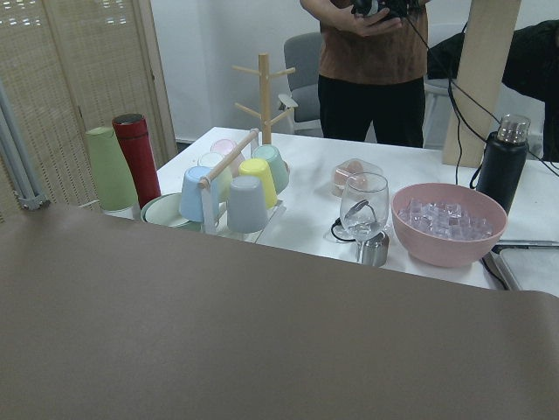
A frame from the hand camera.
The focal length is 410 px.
The spot at (358, 63) lies at roughly 1357 mm from the camera.
The spot at (295, 152) lies at roughly 1180 mm from the camera.
The spot at (175, 341) lies at roughly 487 mm from the camera.
